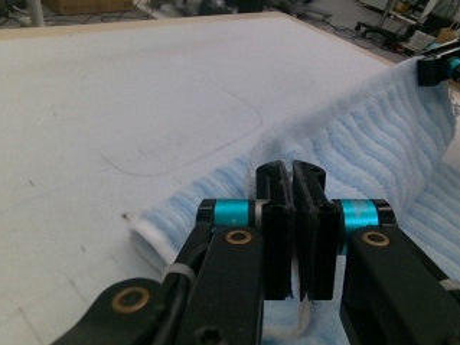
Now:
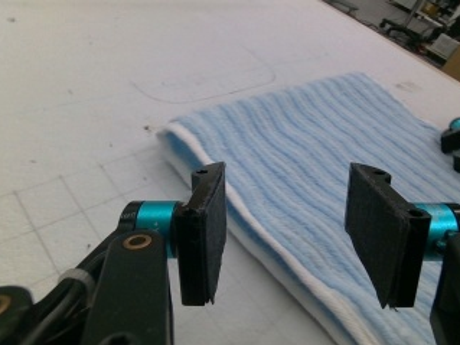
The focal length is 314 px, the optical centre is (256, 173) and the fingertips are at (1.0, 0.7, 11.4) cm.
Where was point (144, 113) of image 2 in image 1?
[121, 195]
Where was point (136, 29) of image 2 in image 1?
[105, 87]
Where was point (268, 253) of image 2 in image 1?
out of view
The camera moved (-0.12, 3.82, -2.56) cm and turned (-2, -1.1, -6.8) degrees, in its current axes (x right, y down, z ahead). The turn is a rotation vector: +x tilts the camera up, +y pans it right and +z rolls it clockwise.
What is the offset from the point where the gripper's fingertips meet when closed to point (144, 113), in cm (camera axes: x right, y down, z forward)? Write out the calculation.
In image 1: (121, 195)
Lens distortion: small
With the camera's turn undone = (121, 195) rotated by (2, 1.1, 6.8) degrees = (127, 168)
Shift in y = 168 - 113 = 55 px
Pixels from centre = 168 - 173 = -5 px
Depth = (focal length * move down - pixels from centre * move ahead) / shift = (314 * 3.82 - (-5) * (-2.56)) / 55 = (1199.48 - 12.8) / 55 = 1186.68 / 55 = 21.6 cm
Right of the camera = (x - centre x) * depth / focal length = (144 - 256) * 21.6 / 314 = -7.7 cm
Down from the camera = (y - centre y) * depth / focal length = (113 - 173) * 21.6 / 314 = -4.1 cm
Offset = (right, down, depth) - fingertips = (-7.7, -4.1, 21.6) - (1.0, 0.7, 11.4) = (-8.7, -4.8, 10.2) cm
Is that point where the fingertips would close? no
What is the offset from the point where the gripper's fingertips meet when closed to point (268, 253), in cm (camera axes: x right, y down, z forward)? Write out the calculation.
In image 1: out of view, so can't triangulate
Depth by eye ≈ 15.8 cm
Right of the camera = (x - centre x) * depth / focal length = (268 - 256) * 15.8 / 314 = 0.6 cm
Down from the camera = (y - centre y) * depth / focal length = (253 - 173) * 15.8 / 314 = 4.0 cm
Offset = (right, down, depth) - fingertips = (0.6, 4.0, 15.8) - (1.0, 0.7, 11.4) = (-0.4, 3.3, 4.4) cm
Is that point where the fingertips would close? no
